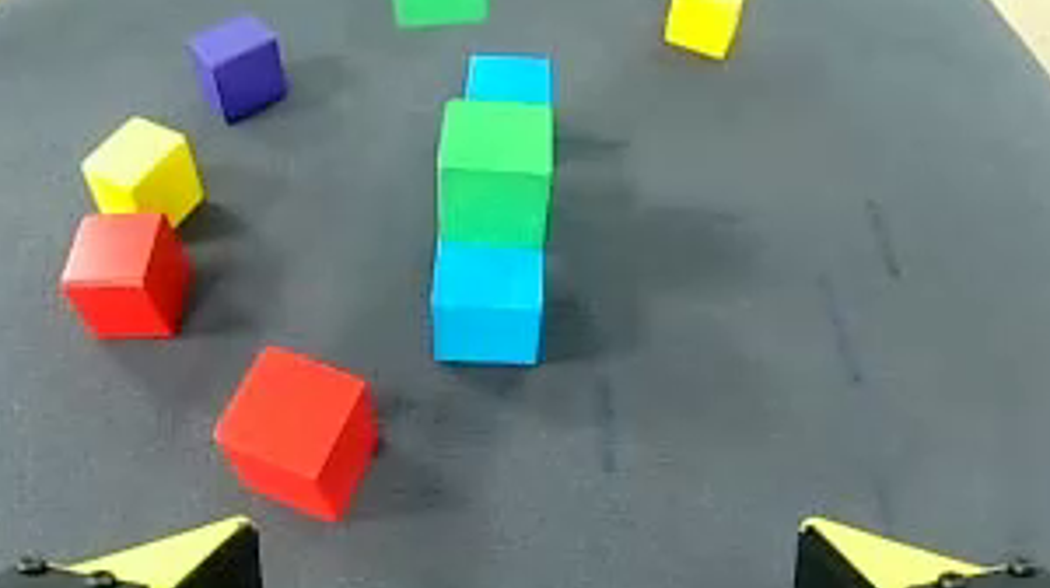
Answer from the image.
Report the depth value at the red cube at 124,278.
19.1 cm or so.
Report the depth value at the green cube at 498,148.
19.2 cm or so.
Report the depth value at the yellow cube at 138,173.
21.8 cm or so.
Does the green cube at 498,148 have a width larger than 4 cm? Answer yes or no.
no
